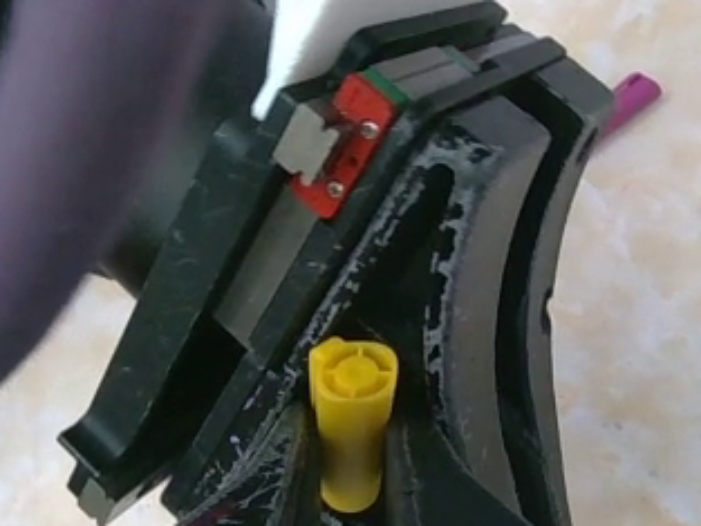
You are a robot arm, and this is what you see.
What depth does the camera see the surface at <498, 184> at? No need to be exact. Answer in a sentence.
The z-distance from the camera to the surface at <498, 184> is 115mm.
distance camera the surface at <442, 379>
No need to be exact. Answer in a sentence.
In camera coordinates, the surface at <442, 379> has a depth of 128mm.
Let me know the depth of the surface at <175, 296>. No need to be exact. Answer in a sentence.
The surface at <175, 296> sits 133mm from the camera.
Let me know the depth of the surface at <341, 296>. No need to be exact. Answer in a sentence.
The surface at <341, 296> has a depth from the camera of 127mm.
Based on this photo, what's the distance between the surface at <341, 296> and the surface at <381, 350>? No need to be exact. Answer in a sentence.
Going straight from the surface at <341, 296> to the surface at <381, 350> covers 10mm.
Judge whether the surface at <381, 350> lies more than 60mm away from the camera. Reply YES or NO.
YES
